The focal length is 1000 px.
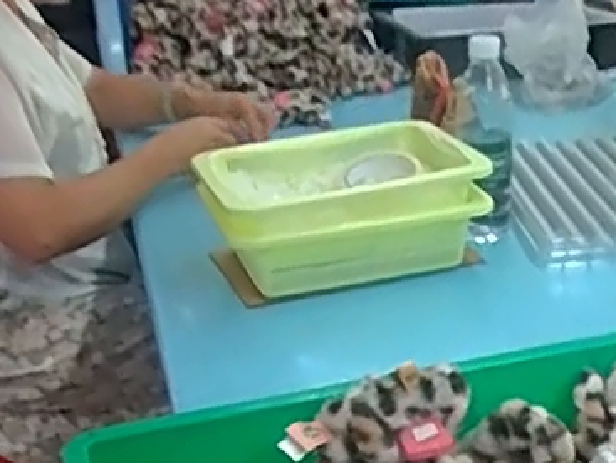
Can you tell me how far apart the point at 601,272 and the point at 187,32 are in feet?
3.347

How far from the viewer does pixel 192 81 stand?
174.7 centimetres

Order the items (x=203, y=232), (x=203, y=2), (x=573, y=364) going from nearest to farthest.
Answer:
(x=573, y=364) < (x=203, y=232) < (x=203, y=2)

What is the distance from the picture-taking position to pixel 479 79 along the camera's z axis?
3.788 feet

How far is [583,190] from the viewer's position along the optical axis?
1.254 metres

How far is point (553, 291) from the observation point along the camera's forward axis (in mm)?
1076

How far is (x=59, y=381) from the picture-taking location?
1.375 m

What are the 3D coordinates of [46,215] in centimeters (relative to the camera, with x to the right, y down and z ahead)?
(-30.7, -1.7, 123.1)

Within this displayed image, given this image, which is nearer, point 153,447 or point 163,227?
point 153,447

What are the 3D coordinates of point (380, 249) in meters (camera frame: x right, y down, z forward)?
(0.075, 0.018, 1.041)

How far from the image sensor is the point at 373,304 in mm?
1060

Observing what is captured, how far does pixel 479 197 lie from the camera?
3.429 feet

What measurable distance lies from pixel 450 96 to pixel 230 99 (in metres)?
0.508

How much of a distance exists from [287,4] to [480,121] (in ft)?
2.540

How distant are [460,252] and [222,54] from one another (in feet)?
2.754

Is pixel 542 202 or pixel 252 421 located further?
pixel 542 202

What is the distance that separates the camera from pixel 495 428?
68.3cm

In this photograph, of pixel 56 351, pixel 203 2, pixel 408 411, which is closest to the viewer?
pixel 408 411

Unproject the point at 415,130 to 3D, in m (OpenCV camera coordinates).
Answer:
(0.125, -0.117, 1.167)

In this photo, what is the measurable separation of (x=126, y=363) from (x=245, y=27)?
69.0 centimetres

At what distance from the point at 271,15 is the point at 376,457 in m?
1.303

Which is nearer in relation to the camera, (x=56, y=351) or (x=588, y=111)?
(x=56, y=351)

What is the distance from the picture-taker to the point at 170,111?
1634mm
